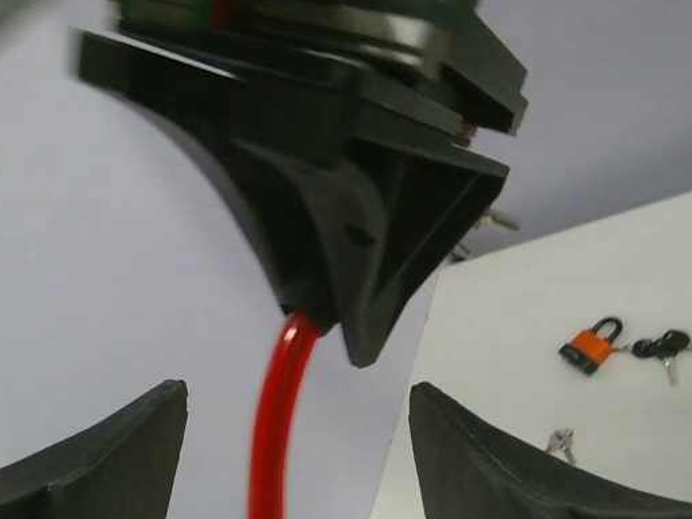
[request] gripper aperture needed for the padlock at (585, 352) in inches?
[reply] 1.6 inches
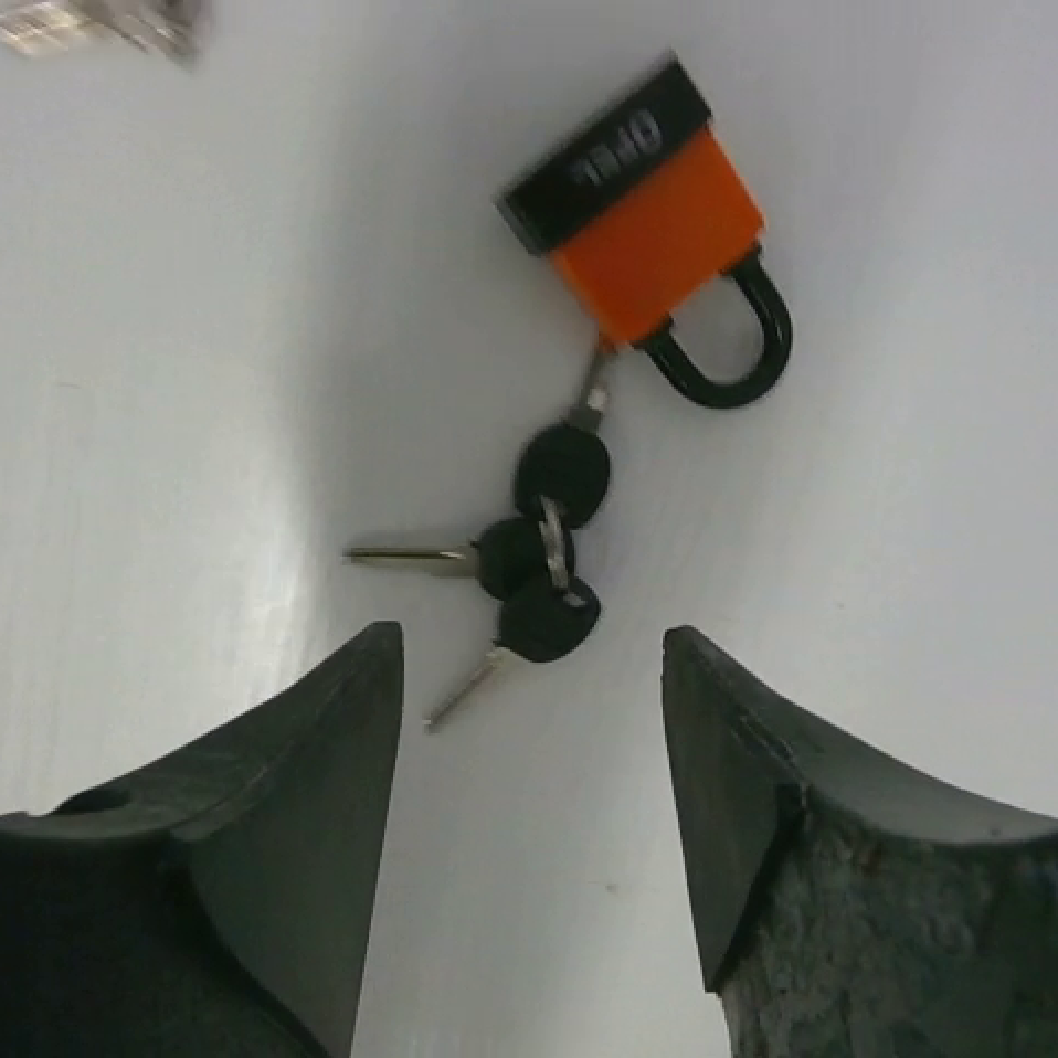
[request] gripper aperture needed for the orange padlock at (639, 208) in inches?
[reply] 1.6 inches
